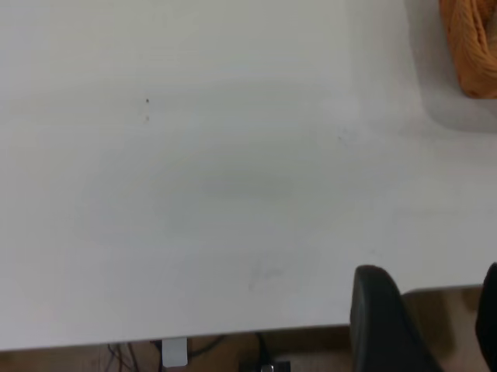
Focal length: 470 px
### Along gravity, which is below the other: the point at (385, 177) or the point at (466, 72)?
It's the point at (385, 177).

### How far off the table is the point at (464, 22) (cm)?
Its height is 8.0 cm.

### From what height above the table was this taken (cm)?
It's 41.2 cm up.

